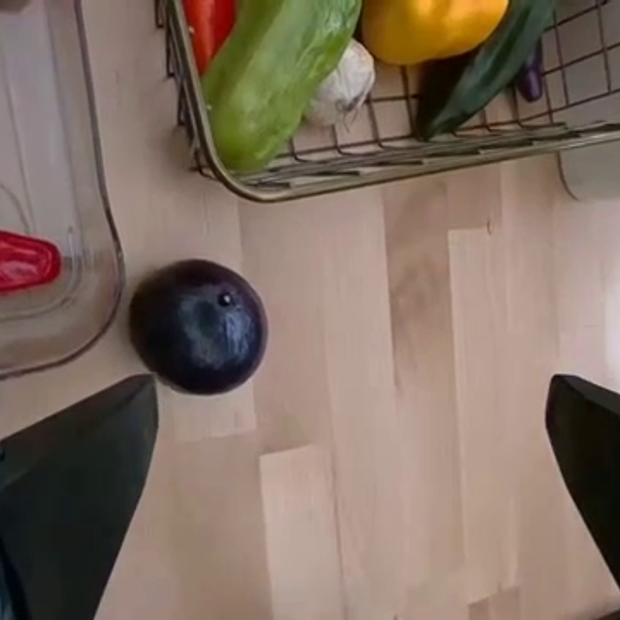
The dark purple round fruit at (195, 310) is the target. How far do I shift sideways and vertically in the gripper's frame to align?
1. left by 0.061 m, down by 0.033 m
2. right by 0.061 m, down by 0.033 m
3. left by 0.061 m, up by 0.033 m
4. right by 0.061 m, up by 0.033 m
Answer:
1
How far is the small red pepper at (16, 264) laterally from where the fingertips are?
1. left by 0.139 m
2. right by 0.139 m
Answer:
1
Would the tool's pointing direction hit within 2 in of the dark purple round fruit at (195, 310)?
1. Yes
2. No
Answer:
2
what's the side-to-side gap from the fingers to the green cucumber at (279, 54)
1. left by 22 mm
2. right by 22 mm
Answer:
1
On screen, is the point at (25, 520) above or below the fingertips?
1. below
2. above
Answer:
1
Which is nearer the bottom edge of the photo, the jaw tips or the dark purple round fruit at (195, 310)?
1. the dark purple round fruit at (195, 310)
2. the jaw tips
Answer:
2
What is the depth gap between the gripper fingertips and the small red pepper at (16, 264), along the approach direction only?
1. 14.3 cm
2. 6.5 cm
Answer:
1
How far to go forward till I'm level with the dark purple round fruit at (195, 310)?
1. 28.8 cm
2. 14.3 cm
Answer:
2
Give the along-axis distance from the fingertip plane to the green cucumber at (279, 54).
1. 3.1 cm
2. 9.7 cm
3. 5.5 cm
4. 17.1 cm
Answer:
4
